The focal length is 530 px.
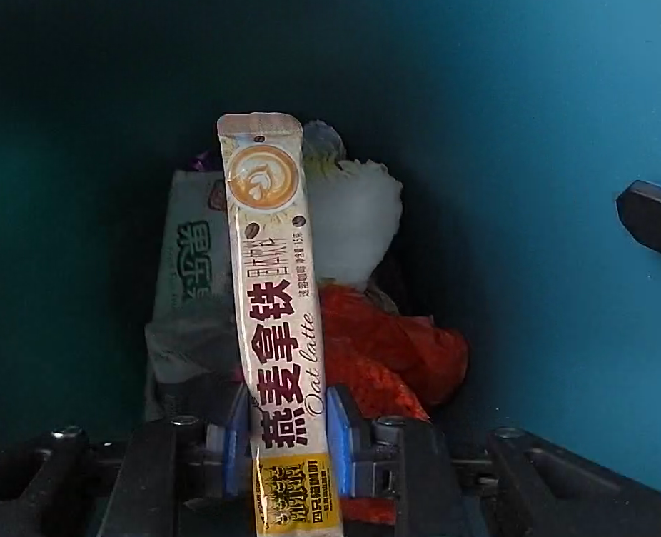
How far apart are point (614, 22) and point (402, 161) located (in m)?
0.18

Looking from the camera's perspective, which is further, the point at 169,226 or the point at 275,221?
the point at 169,226

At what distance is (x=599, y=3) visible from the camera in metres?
0.13

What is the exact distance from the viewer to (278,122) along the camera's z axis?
15.8 cm

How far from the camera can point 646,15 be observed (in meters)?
0.12

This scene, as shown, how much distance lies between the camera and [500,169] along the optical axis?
0.768 ft

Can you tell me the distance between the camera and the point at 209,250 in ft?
1.04

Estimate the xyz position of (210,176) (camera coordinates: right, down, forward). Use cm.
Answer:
(-7.2, -5.6, 32.0)

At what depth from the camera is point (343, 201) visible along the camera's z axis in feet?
1.01

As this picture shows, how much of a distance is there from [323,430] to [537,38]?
0.15 meters

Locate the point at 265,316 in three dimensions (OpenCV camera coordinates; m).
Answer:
(-0.018, 0.013, 0.148)

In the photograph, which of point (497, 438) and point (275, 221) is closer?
point (497, 438)

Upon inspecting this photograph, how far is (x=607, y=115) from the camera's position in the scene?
6.09 inches

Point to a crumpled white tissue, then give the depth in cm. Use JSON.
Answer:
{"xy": [353, 221], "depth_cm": 30.9}

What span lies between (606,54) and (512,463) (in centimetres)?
12.6

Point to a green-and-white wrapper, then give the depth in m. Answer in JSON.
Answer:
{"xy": [193, 263], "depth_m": 0.318}

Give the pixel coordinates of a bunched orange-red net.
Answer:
(385, 356)

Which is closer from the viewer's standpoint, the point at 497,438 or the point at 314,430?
the point at 497,438

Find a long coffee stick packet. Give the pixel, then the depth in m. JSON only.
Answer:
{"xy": [275, 292], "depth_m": 0.150}

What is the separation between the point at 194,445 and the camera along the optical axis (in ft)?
0.33
